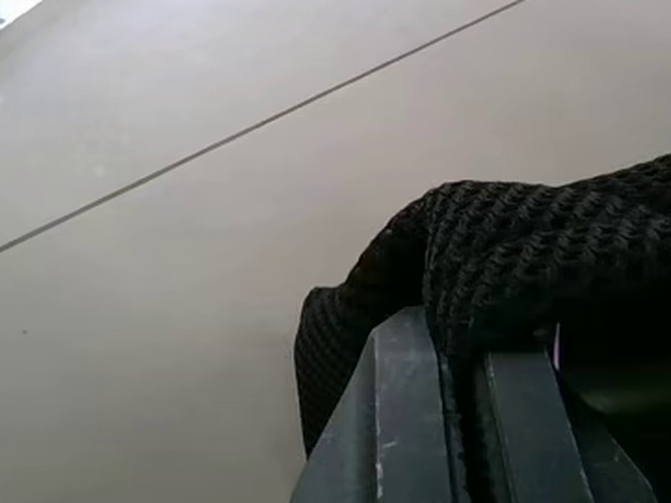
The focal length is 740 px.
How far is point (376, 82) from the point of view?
0.29 meters

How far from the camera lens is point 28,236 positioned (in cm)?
22.0

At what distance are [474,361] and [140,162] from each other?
0.637 ft

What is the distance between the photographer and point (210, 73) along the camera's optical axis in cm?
28.6

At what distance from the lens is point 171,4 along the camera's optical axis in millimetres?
318

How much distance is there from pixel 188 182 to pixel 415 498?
19.4 centimetres

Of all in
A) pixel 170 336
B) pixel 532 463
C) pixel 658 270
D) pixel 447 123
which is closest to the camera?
pixel 532 463

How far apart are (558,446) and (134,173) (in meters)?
0.20

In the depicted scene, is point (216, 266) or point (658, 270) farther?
point (216, 266)

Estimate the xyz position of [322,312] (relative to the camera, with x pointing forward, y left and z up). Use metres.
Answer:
(0.133, 0.002, -0.011)

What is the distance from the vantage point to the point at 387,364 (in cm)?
7.3

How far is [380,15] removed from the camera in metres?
0.33

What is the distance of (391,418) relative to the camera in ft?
0.22

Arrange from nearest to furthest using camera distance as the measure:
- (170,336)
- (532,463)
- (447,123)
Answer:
(532,463), (170,336), (447,123)

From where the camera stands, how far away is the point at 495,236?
8.5 cm

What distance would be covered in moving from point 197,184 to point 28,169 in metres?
0.05

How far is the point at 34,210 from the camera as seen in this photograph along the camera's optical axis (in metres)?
0.23

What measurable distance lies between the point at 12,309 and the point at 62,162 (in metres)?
0.06

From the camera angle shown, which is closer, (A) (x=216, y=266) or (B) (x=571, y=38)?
(A) (x=216, y=266)

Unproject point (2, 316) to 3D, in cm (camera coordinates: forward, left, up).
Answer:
(19.8, 8.8, -1.7)

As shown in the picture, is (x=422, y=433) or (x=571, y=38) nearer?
(x=422, y=433)

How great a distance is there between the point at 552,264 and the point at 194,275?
148mm

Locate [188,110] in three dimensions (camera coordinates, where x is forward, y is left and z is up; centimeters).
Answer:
(26.9, 5.3, 5.1)
